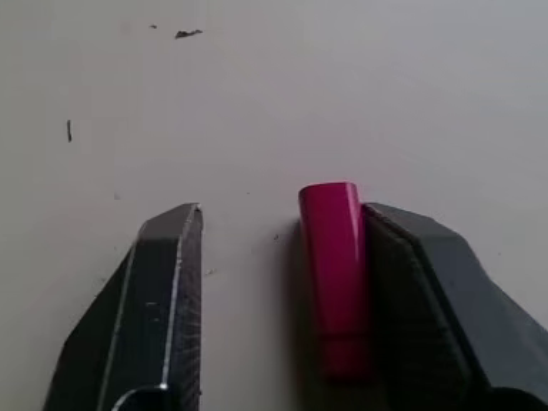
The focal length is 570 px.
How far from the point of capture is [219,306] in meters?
0.100

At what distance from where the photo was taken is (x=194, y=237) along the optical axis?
9.0 centimetres

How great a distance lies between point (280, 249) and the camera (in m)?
0.106

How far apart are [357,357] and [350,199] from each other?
2.5 centimetres

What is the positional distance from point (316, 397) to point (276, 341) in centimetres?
1.1

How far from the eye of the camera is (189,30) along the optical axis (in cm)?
13.0

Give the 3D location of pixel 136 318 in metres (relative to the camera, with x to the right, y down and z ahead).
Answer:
(-0.016, 0.013, 0.065)

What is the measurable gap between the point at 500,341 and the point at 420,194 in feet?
0.165

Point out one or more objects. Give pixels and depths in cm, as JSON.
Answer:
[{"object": "red cap", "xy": [333, 276], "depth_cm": 8.8}]

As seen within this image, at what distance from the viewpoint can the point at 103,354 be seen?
6.2 centimetres

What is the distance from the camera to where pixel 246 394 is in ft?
0.303

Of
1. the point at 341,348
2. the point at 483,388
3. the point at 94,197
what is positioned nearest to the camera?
the point at 483,388

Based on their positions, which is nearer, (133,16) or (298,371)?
(298,371)

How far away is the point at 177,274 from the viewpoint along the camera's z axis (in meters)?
0.072

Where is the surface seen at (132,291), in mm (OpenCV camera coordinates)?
(-18, 11, 69)

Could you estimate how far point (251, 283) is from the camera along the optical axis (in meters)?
0.102

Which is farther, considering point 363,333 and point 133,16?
point 133,16

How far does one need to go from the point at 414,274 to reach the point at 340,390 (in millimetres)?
30
